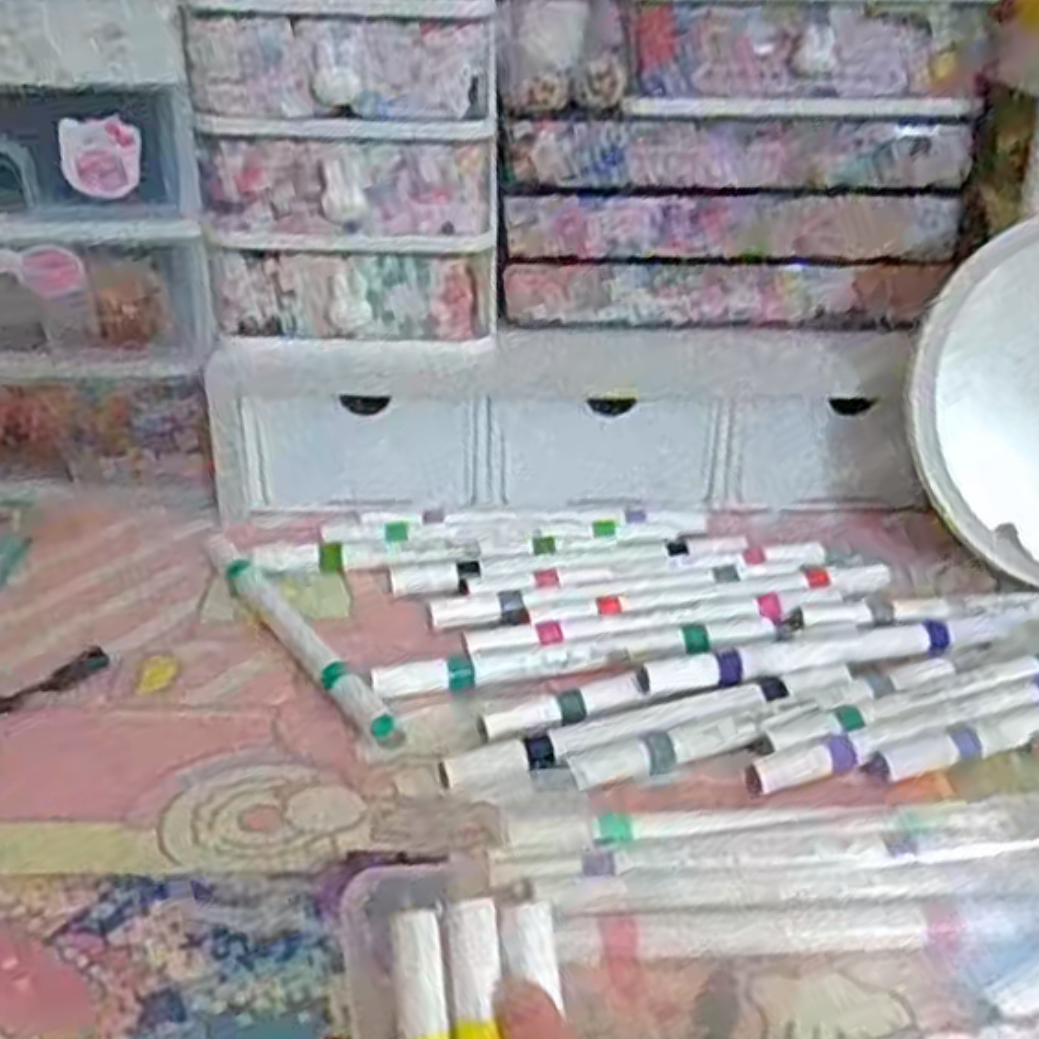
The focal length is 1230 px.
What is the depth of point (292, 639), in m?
0.495
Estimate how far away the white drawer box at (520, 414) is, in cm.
59.9
